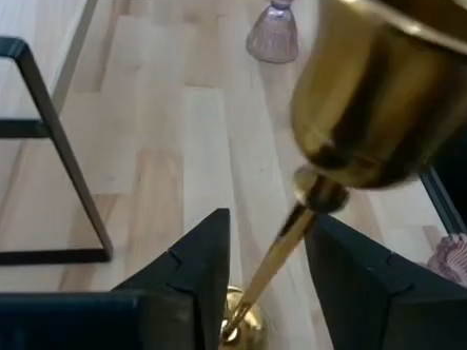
### Is the target, the shiny cup seen at 399,71, left or right of where the fingers are?
right

### what is distance of the shiny cup seen at 399,71 to the camera
Answer in mm. A rough figure will do.
49

### From the gripper's perspective, how far above or below its aim is the shiny cup seen at 399,71? Answer in mm. A rough figure will do. Positive means down.
-51

